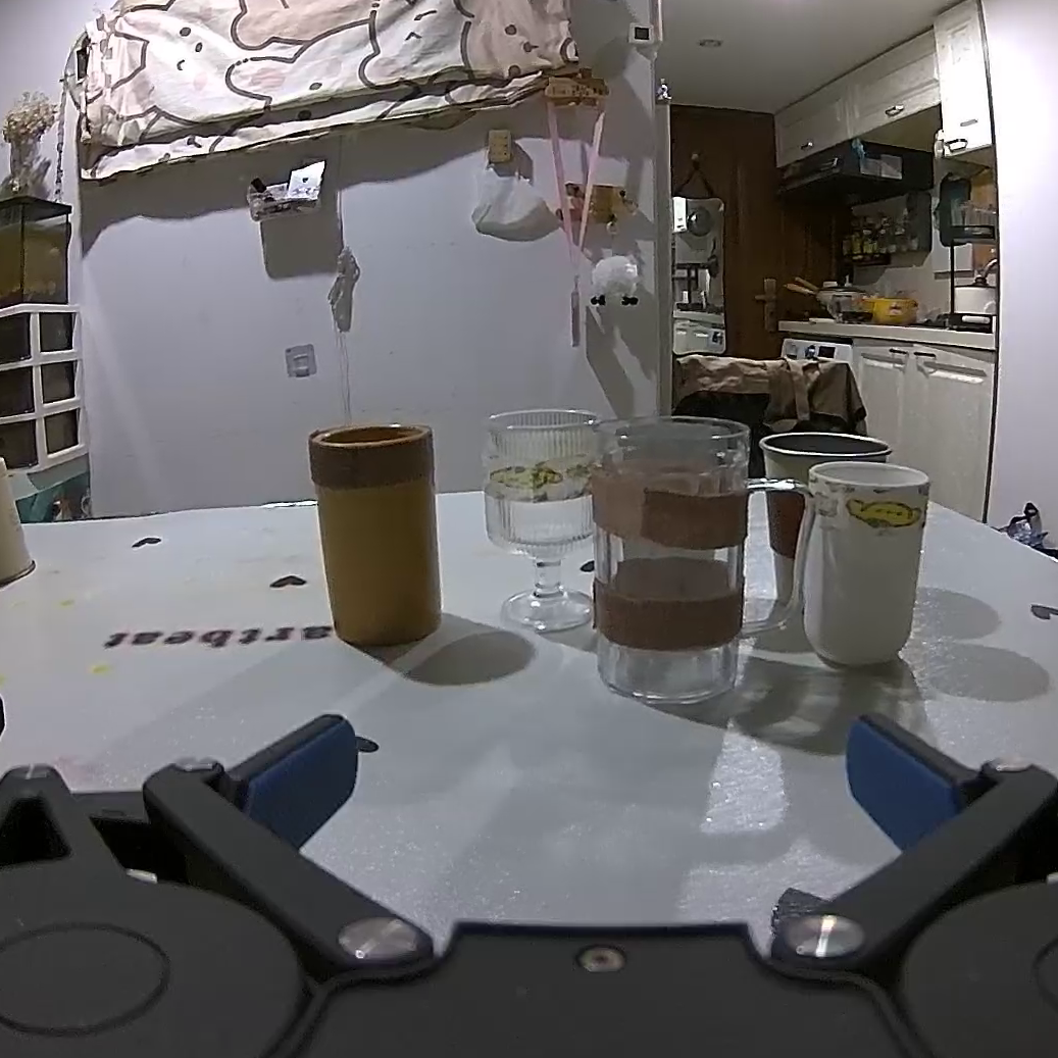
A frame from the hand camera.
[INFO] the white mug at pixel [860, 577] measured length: 10.4 cm.
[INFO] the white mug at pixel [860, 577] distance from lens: 35.5 cm.
